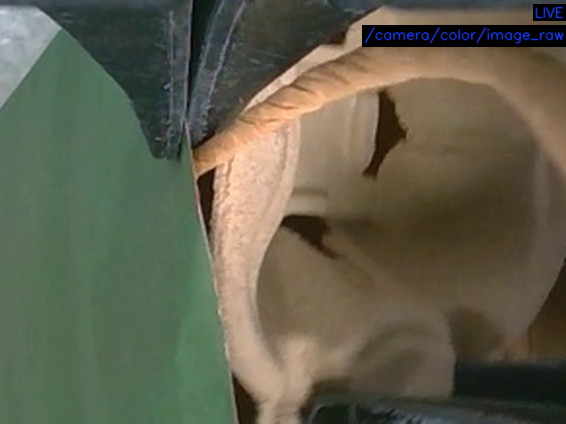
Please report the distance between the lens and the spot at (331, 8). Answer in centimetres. 8.1 centimeters
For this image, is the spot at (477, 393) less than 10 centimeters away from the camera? no
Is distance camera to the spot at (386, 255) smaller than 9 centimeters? no
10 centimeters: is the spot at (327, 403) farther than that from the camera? yes
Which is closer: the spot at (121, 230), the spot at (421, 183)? the spot at (121, 230)
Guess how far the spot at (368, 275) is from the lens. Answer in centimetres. 18.0 centimeters
